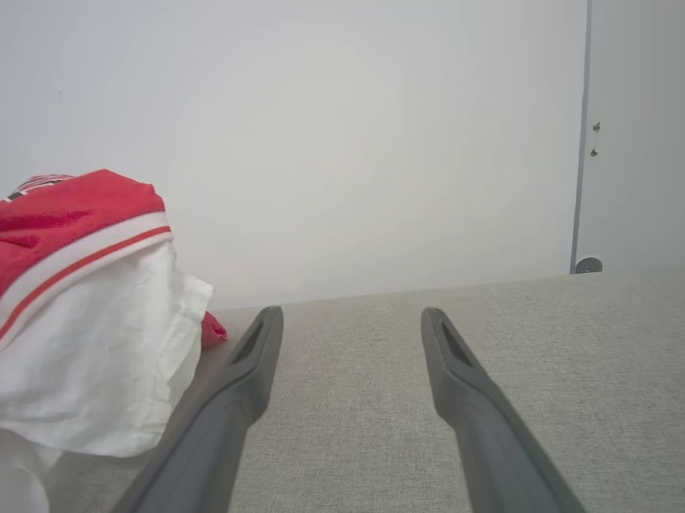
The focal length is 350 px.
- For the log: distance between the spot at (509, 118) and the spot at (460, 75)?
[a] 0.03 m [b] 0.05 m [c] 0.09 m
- c
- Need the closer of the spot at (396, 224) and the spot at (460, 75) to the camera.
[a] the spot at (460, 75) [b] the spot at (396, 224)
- a
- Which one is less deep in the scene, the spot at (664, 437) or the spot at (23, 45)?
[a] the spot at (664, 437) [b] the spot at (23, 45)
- a
